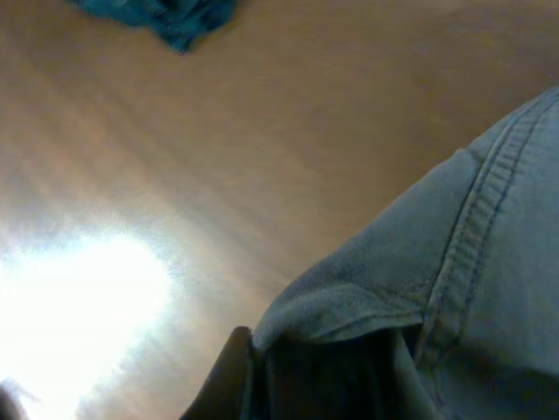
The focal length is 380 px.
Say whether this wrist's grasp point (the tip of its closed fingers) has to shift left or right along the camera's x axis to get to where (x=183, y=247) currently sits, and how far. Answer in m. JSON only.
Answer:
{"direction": "left", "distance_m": 0.081}

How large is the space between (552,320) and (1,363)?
1.669 feet

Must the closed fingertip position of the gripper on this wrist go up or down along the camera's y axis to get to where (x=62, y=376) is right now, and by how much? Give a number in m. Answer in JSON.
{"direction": "down", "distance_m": 0.132}

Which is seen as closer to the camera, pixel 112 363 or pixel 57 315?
pixel 112 363

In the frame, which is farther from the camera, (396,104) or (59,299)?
(59,299)

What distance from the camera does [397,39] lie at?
296 millimetres

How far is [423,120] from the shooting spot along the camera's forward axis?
27.9 cm

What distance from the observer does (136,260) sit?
353mm

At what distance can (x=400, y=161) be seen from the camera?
280mm

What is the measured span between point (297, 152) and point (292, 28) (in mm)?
114

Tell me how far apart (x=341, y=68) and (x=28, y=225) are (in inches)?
15.13

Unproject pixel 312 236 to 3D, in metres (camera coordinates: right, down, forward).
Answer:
(0.025, 0.020, 0.295)

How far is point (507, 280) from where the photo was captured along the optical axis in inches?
8.84

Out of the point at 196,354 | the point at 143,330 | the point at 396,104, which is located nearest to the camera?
the point at 396,104

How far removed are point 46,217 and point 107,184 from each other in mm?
97

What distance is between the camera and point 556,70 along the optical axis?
254mm

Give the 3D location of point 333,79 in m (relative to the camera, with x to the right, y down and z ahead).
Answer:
(0.044, -0.106, 0.310)

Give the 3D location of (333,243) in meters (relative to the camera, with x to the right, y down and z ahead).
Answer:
(0.040, 0.025, 0.288)

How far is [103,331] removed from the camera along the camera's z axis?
354mm

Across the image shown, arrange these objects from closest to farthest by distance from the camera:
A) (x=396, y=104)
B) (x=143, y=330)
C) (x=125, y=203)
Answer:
(x=396, y=104)
(x=143, y=330)
(x=125, y=203)

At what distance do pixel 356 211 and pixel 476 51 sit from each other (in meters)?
0.140

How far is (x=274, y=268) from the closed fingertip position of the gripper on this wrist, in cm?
20.7

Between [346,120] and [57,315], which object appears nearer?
[346,120]

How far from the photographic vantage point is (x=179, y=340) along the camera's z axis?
32.1 centimetres

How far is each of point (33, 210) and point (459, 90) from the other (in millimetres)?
448

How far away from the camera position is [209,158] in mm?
342

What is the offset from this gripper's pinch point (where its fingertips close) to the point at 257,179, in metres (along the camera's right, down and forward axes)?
(-0.013, -0.061, 0.226)
